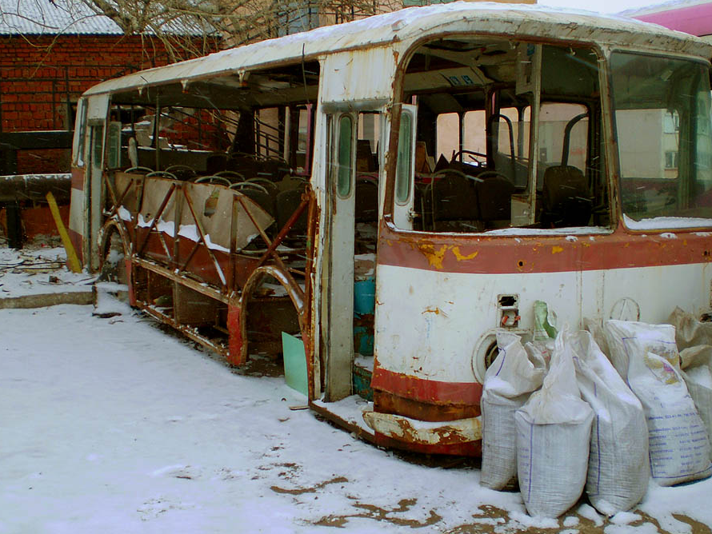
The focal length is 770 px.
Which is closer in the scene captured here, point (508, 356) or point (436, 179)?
point (508, 356)

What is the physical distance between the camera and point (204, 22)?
1263 cm

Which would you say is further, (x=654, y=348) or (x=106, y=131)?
(x=106, y=131)

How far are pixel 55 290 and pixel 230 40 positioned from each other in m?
6.36

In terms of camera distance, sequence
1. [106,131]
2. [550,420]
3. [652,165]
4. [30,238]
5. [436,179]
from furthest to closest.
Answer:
[30,238] → [106,131] → [436,179] → [652,165] → [550,420]

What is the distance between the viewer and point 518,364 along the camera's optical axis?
147 inches

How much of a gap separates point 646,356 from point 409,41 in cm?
200

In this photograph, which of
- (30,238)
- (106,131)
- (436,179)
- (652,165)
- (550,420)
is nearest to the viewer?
(550,420)

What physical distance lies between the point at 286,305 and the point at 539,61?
9.22 feet

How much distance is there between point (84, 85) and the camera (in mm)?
14762

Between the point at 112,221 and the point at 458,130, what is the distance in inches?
158

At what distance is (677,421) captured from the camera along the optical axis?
3738mm

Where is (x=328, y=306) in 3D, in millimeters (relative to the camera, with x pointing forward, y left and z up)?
(4771, 169, -243)

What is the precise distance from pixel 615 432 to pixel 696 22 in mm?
3059

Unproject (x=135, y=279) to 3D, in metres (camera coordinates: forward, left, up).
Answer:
(8.14, 2.30, -0.13)

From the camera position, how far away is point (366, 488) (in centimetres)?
397

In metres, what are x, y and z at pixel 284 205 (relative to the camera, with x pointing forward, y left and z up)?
(6.00, 0.55, 0.48)

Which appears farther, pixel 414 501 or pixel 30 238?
pixel 30 238

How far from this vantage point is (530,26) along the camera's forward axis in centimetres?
395

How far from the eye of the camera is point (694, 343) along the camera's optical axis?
13.9 ft

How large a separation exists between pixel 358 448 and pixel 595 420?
4.83ft

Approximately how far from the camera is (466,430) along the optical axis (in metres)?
3.99

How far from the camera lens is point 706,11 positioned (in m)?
5.08
